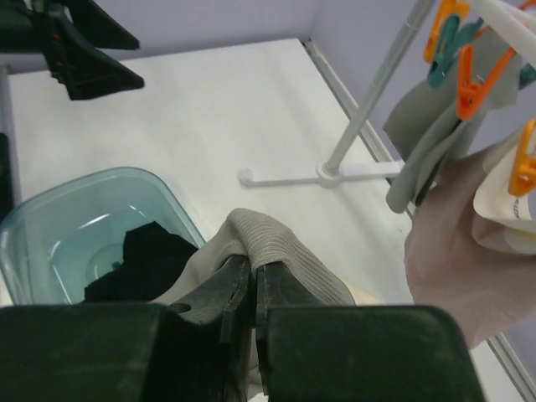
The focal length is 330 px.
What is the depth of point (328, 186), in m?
0.690
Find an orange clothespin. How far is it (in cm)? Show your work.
Location: (522, 183)
Edge pixels: (522, 133), (522, 195)
Apparent size = 195 - 133 = 62 px
True size ≈ 5.8 cm
Distance = focal length · true size / apparent size = 330 · 5.8 / 62 = 30.9 cm
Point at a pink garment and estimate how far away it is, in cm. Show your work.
Location: (464, 271)
Edge pixels: (442, 172), (491, 335)
Apparent size = √((491 - 442)² + (335 - 172)²) = 170 px
True size ≈ 21.0 cm
Distance = focal length · true size / apparent size = 330 · 21.0 / 170 = 40.8 cm
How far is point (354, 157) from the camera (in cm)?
74.8
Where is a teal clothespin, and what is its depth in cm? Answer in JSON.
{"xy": [450, 41], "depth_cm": 29.1}
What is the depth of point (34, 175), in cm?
60.1
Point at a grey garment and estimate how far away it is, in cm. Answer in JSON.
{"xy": [249, 234], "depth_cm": 13.2}
